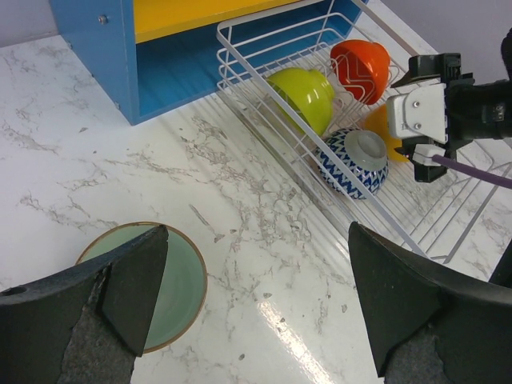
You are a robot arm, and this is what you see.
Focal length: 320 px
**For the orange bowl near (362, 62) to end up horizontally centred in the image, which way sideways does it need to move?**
left

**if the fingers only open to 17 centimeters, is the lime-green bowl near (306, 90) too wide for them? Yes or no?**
No.

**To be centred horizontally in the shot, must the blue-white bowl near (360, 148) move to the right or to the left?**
left

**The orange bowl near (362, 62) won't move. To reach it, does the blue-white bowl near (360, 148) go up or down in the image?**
up

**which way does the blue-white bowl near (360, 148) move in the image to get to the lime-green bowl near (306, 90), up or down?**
up

